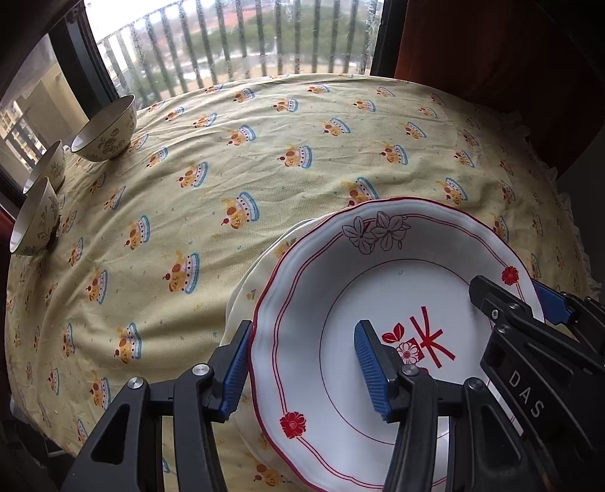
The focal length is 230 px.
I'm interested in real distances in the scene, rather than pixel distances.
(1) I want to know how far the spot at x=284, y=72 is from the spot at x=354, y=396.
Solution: 2.156 meters or so.
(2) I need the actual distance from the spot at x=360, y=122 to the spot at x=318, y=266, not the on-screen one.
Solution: Looks like 0.243 meters.
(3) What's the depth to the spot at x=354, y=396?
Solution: It's roughly 0.106 meters from the lens.
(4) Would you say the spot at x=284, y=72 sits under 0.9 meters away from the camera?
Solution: Nope.
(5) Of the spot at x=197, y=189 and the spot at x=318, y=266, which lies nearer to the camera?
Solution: Looks like the spot at x=318, y=266.
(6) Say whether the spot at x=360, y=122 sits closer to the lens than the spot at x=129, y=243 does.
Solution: Nope.
